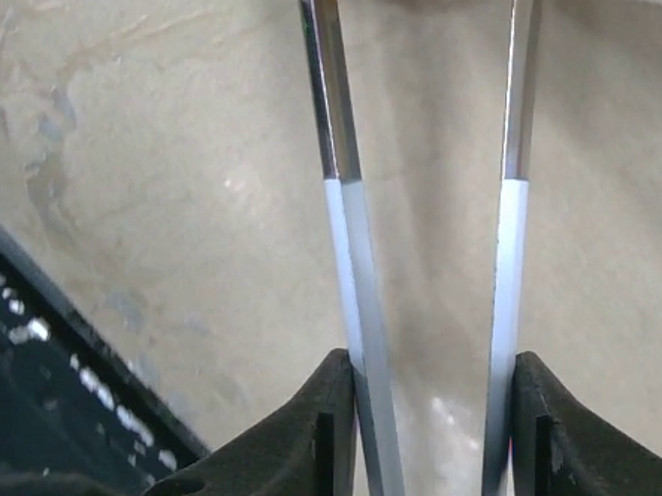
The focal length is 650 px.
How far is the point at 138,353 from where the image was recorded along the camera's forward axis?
19.2 centimetres

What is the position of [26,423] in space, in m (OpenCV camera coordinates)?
(-0.087, 0.051, 0.200)

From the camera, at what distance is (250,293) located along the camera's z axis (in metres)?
0.182

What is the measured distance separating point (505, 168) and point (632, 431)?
0.081m

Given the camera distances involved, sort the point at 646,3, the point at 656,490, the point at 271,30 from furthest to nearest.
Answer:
the point at 271,30, the point at 646,3, the point at 656,490

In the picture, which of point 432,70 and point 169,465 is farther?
point 169,465

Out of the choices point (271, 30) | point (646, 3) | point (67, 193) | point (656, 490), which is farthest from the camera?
point (67, 193)

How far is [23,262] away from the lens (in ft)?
0.639

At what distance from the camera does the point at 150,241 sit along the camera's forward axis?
0.186m

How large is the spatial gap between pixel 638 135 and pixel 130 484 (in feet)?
0.564

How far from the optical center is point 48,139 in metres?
0.187

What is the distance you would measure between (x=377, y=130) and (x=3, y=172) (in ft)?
0.335

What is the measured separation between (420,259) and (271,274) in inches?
1.60

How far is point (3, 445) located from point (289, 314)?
95 millimetres

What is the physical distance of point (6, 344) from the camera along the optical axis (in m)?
0.197

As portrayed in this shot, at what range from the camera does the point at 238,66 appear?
0.564ft

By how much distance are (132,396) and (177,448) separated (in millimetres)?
20

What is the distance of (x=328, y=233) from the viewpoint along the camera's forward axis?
17.4cm

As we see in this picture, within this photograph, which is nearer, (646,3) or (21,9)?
(646,3)

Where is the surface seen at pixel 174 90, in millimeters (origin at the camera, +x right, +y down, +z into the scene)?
(-39, -40, 177)

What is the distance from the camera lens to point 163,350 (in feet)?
0.625

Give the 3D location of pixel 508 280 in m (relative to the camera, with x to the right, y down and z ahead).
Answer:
(0.044, 0.008, 0.155)
